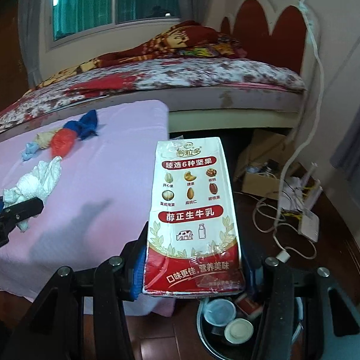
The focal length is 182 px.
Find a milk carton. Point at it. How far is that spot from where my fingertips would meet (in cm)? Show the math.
Where the fingertips would meet: at (194, 229), depth ≈ 12.9 cm
Milk carton: at (193, 212), depth ≈ 10.0 cm
Forward = object depth - fingertip depth = 10.0 - 12.9 = -2.9 cm
Right of the fingertips ≈ -0.1 cm
Down from the fingertips ≈ -1.8 cm
Distance = √(forward² + right² + down²) = √((-2.9)² + (-0.1)² + (-1.8)²) = 3.4 cm
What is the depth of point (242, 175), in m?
0.864
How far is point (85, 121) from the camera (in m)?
0.406
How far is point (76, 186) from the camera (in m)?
0.281
